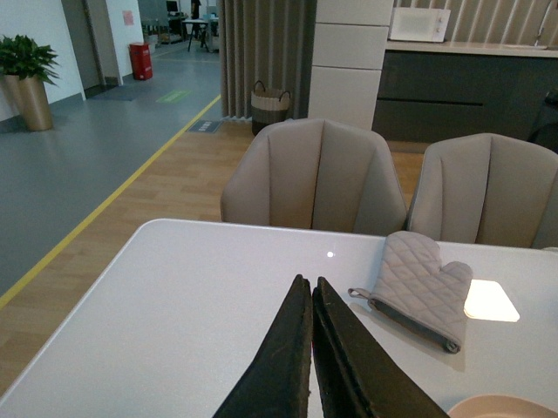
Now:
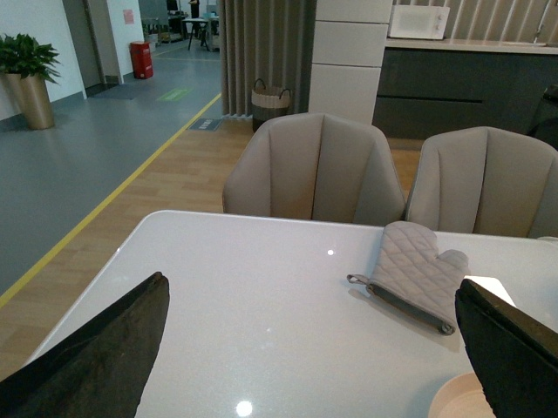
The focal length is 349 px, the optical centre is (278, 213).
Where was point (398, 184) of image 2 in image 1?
[400, 192]
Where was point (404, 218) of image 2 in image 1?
[406, 227]
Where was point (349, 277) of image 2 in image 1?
[350, 291]
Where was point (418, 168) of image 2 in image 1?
[421, 175]
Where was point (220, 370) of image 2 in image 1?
[216, 391]
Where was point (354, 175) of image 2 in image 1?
[355, 182]
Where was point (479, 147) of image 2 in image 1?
[483, 155]
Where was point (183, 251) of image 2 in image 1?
[180, 262]
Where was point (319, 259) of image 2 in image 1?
[319, 271]
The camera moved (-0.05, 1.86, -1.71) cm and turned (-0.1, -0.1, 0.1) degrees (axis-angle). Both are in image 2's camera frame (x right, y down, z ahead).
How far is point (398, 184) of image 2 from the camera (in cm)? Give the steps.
Same point in image 1: (400, 192)
Lens distortion: small
Without the rotation = (400, 192) rotated by (0.1, 0.1, -0.1) degrees = (401, 191)
Parallax in y = 191 - 184 = 7 px, too small to triangulate
Depth ~ 84.1 cm
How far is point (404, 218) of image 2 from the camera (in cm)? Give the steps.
Same point in image 1: (406, 227)
Lens distortion: small
Without the rotation = (406, 227) rotated by (0.1, 0.1, -0.1) degrees = (407, 226)
Parallax in y = 226 - 218 = 8 px, too small to triangulate
Depth ~ 83.8 cm
